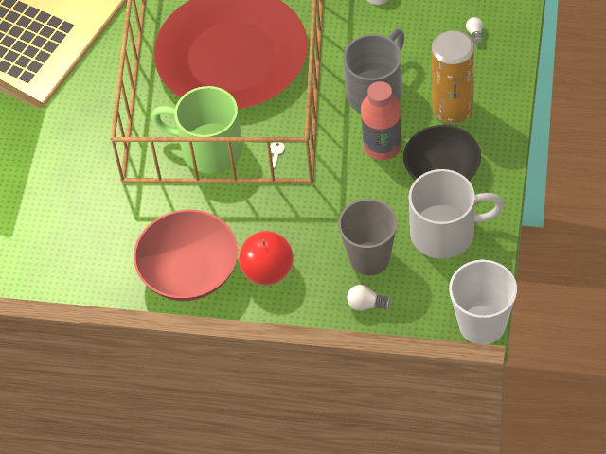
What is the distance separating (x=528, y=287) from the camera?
3542 millimetres

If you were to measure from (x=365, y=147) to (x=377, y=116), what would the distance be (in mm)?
76

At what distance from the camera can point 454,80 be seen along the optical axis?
2507 mm

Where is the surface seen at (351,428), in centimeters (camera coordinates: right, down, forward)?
(5.1, 21.1, 208.7)

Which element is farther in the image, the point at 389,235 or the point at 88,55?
the point at 88,55

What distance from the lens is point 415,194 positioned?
2463mm

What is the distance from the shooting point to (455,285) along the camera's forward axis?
237.3 cm

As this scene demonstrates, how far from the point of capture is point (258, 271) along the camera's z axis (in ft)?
7.974

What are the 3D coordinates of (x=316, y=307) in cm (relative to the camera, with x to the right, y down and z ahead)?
(1.7, 9.9, 245.0)

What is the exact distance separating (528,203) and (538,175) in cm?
9.2

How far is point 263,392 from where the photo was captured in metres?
2.048

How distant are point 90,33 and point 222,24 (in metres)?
0.179

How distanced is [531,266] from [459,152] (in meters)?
1.044

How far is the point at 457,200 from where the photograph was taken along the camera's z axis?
249.7cm

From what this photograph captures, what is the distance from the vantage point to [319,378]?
2004 millimetres

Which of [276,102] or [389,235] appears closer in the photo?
[389,235]

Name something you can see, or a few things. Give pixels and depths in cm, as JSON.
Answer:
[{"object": "mug", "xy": [373, 65], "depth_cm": 263.2}]
